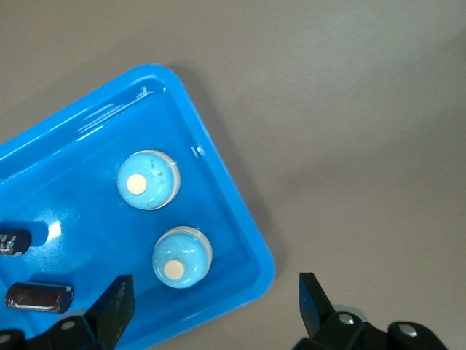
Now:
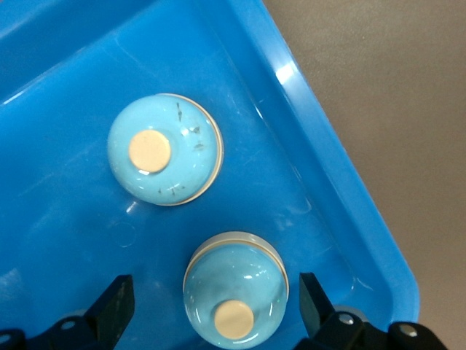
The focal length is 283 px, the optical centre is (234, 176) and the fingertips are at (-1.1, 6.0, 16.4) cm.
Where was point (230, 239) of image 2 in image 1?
[179, 230]
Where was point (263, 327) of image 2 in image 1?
[191, 276]
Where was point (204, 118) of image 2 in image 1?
[166, 166]
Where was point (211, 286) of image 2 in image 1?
[165, 253]
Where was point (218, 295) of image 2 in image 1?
[168, 257]
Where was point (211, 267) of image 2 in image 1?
[166, 244]
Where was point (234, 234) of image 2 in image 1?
[183, 227]
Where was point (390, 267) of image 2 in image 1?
[259, 251]
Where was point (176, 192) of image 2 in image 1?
[149, 204]
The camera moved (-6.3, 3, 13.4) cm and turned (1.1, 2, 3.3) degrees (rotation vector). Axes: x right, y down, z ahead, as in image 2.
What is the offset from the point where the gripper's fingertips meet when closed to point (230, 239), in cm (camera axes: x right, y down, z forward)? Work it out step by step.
In image 1: (179, 230)
Lens distortion: small
Without the rotation = (179, 230) rotated by (-1.1, -2, -3.3) degrees = (172, 239)
Parallax in x = 172 − 230 = -58 px
Pixels from centre = 172 − 234 = -62 px
Depth = (focal length × move right − pixels from centre × move ahead) ÷ parallax = (283 × (-6.3) − (-62) × 13.4) ÷ (-58) = (-1782.9 − (-830.8)) ÷ (-58) = -952.1 ÷ (-58) = 16.4 cm
Right of the camera = (x − centre x) × depth ÷ focal length = (230 − 234) × 16.4 ÷ 283 = -0.2 cm
Down from the camera = (y − centre y) × depth ÷ focal length = (239 − 176) × 16.4 ÷ 283 = 3.7 cm
From the fingertips = (right, down, depth) − fingertips = (-0.2, 3.7, 16.4) − (-1.1, 6.0, 16.4) = (0.9, -2.3, 0.0) cm
Between the fingers? no
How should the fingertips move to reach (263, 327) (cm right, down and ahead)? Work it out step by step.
In image 1: (191, 276)
Lens distortion: small
Without the rotation = (191, 276) rotated by (-1.1, -2, -3.3) degrees = (187, 285)
Parallax in x = 187 − 263 = -76 px
Pixels from centre = 187 − 234 = -47 px
Depth = (focal length × move right − pixels from centre × move ahead) ÷ parallax = (283 × (-6.3) − (-47) × 13.4) ÷ (-76) = (-1782.9 − (-629.8)) ÷ (-76) = -1153.1 ÷ (-76) = 15.2 cm
Right of the camera = (x − centre x) × depth ÷ focal length = (263 − 234) × 15.2 ÷ 283 = 1.6 cm
Down from the camera = (y − centre y) × depth ÷ focal length = (327 − 176) × 15.2 ÷ 283 = 8.1 cm
From the fingertips = (right, down, depth) − fingertips = (1.6, 8.1, 15.2) − (-1.1, 6.0, 16.4) = (2.7, 2.1, -1.2) cm
Between the fingers? no
